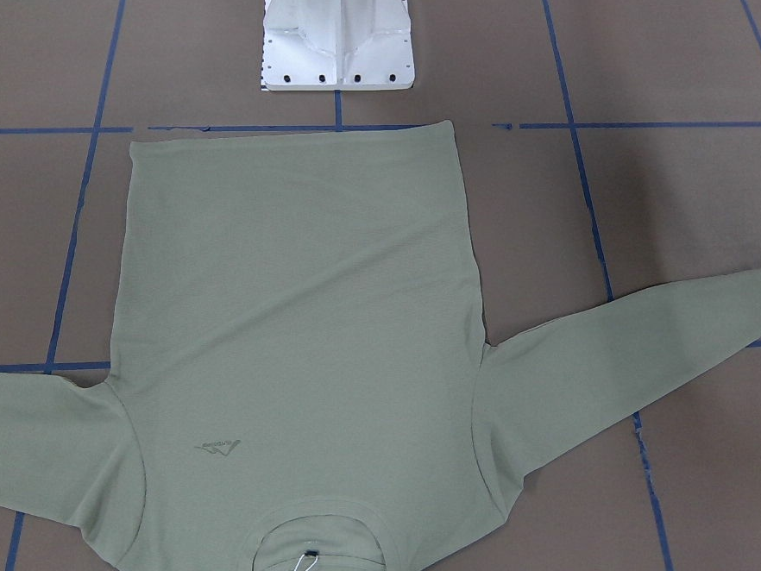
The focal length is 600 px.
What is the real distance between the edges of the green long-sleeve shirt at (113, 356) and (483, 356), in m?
0.507
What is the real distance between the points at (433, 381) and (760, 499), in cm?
45.3
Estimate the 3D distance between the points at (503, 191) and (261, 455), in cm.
54.4
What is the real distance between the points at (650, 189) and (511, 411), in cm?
45.0
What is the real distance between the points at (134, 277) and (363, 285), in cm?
33.3
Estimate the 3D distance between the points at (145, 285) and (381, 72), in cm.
53.3
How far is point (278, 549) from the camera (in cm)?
72.2
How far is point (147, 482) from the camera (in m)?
0.748
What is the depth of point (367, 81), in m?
1.023
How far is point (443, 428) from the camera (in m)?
0.782
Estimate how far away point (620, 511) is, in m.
0.760
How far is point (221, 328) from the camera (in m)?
0.837
